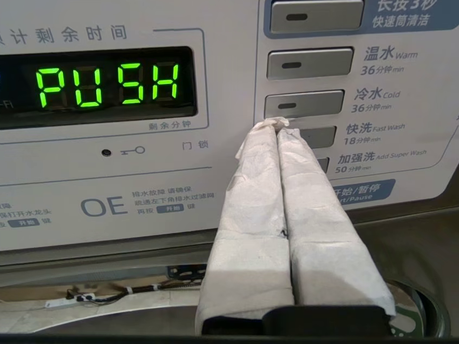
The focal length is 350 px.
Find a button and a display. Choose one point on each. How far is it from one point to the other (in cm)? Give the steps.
Button: pixel (311, 63), depth ≈ 10.5 cm
Display: pixel (11, 91), depth ≈ 9.9 cm
Difference in the image plane ≈ 8.7 cm
Depth difference = 10.5 − 9.9 = 0.6 cm
Distance = √(difference in the image plane² + depth difference²) = √(8.7² + 0.6²) = 8.7 cm
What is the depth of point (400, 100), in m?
0.120
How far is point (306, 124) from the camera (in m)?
0.121
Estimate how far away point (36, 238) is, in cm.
14.4
